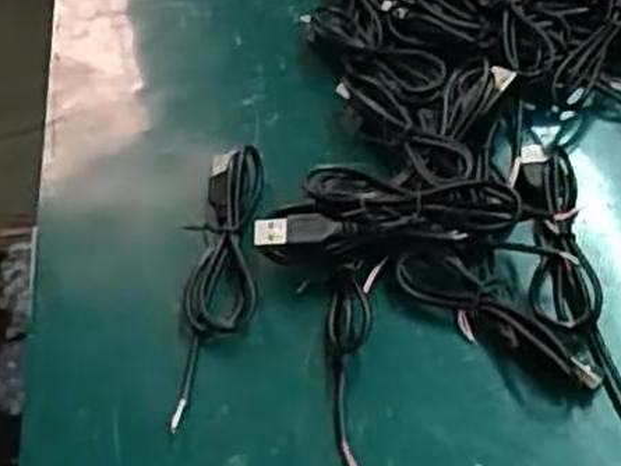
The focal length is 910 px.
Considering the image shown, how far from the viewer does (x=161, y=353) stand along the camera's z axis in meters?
0.340

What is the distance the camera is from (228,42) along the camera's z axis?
0.449 metres

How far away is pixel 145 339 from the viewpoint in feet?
1.127

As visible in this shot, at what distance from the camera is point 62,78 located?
443 mm

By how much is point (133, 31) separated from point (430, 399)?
247mm

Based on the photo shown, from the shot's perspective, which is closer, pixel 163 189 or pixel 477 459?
pixel 477 459

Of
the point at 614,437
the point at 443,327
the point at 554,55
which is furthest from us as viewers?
the point at 554,55

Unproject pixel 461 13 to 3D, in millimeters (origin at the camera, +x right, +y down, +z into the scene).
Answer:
(70, -102, 411)

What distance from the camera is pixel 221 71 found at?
0.435 meters

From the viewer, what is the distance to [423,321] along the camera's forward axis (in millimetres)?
346

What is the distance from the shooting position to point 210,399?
330 millimetres

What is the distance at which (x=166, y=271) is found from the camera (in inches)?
14.11

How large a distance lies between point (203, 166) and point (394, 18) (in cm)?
11.3

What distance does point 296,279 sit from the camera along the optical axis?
34.9 centimetres

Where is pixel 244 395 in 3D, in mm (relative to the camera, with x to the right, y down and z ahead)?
(-23, 57, 331)

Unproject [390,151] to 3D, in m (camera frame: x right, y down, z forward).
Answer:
(0.033, -0.034, 0.377)

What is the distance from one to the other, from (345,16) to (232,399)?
0.646ft

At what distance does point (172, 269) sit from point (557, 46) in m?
0.187

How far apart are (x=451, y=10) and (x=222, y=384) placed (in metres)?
0.201

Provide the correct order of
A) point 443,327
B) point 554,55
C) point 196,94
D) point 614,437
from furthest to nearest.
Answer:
point 196,94 > point 554,55 > point 443,327 > point 614,437

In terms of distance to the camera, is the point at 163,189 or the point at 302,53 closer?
the point at 163,189

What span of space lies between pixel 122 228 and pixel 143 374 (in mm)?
73

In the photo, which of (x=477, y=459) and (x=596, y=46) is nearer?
(x=477, y=459)
